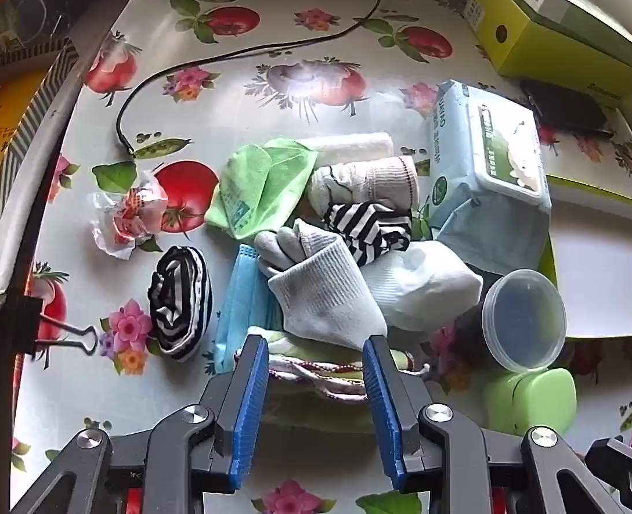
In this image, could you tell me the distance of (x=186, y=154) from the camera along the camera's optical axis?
0.294 m

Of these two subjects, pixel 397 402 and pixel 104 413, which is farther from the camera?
pixel 104 413

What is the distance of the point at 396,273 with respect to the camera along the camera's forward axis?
23.4 centimetres

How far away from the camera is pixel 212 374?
0.781 ft

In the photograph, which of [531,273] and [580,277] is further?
[580,277]

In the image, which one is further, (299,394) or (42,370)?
(42,370)

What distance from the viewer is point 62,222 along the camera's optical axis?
26.0 cm

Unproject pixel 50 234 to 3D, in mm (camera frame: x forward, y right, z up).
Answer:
(255, -238, 20)

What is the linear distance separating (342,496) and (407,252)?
18.2 cm

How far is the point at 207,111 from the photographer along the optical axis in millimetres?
311

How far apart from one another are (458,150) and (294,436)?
24.5cm

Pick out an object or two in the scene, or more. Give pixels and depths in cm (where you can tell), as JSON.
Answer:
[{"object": "grey glove", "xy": [321, 295], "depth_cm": 20.2}, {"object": "white sock", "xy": [422, 287], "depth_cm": 21.6}, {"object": "blue face mask", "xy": [239, 313], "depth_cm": 22.2}, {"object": "rolled striped sock", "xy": [181, 310], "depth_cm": 22.5}, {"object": "crumpled wrapper", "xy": [129, 220], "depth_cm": 24.8}, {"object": "black cable", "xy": [257, 47]}]

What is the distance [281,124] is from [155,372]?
0.778 feet

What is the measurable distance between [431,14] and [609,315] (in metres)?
0.455

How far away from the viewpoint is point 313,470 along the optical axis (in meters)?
0.221

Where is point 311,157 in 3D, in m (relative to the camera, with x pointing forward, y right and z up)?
(0.261, -0.003, 0.075)

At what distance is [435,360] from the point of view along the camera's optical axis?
0.254 m

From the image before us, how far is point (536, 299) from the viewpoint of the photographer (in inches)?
8.46
